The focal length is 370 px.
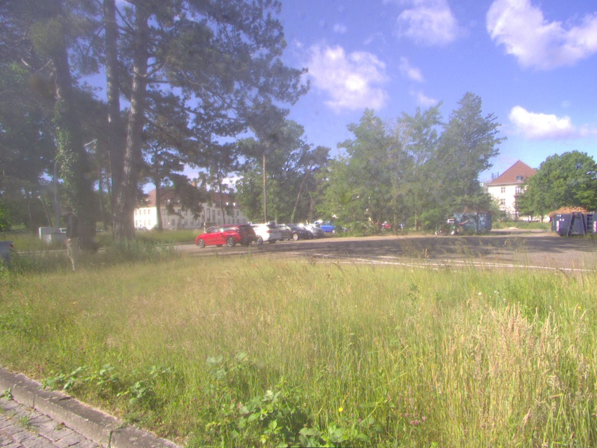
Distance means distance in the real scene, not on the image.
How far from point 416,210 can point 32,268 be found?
2566 centimetres

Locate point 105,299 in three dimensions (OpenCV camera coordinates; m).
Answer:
(-3.12, 1.18, 6.07)

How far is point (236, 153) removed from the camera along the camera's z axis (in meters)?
18.1

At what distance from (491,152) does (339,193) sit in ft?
192

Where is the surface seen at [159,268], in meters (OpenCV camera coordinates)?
(-3.58, 1.10, 9.62)

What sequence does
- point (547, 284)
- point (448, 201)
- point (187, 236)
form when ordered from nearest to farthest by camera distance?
point (547, 284), point (448, 201), point (187, 236)

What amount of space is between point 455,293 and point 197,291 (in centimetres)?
421

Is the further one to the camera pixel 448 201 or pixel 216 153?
pixel 448 201

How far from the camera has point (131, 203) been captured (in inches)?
551

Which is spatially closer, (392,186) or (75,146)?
(75,146)

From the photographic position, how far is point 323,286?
578 cm

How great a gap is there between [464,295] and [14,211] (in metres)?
42.7

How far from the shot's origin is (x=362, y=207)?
3201 cm

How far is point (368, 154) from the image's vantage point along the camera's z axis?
2880 centimetres

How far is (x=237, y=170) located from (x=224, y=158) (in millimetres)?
1162

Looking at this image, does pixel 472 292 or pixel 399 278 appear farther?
pixel 399 278

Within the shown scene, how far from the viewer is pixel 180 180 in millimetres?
41799

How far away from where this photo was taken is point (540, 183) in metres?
67.1

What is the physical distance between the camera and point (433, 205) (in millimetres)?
28394

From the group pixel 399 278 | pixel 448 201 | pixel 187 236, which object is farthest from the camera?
pixel 187 236

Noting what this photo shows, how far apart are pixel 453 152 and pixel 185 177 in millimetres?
29854

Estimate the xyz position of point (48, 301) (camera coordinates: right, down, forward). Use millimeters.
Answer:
(-3731, 1118, 5649)

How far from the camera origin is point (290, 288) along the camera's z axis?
6003 mm
